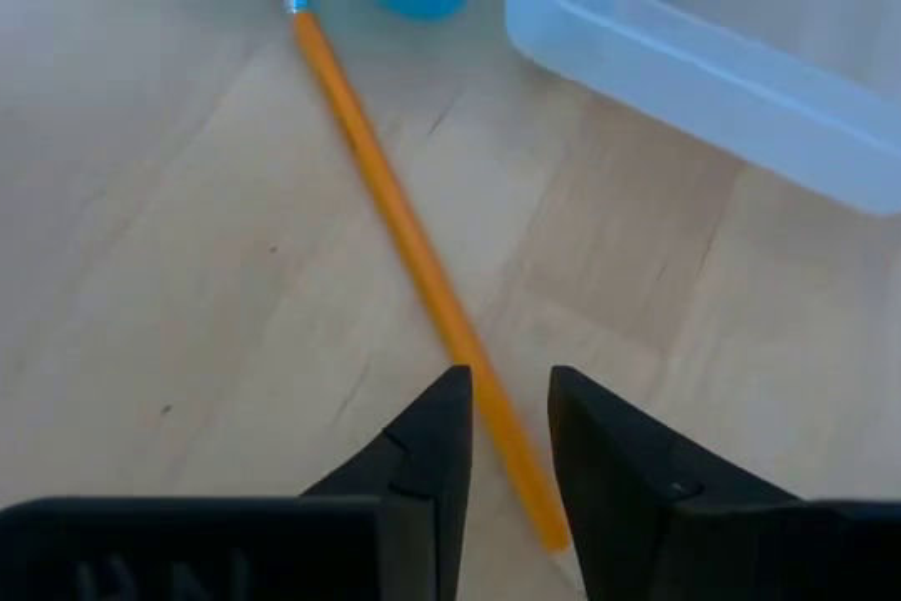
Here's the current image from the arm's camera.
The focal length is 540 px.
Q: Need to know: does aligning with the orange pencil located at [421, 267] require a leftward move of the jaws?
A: yes
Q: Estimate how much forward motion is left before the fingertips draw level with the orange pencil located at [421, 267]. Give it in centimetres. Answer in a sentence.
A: In the gripper's forward direction, the gap from the tips to the orange pencil located at [421, 267] measures 3.8 cm.
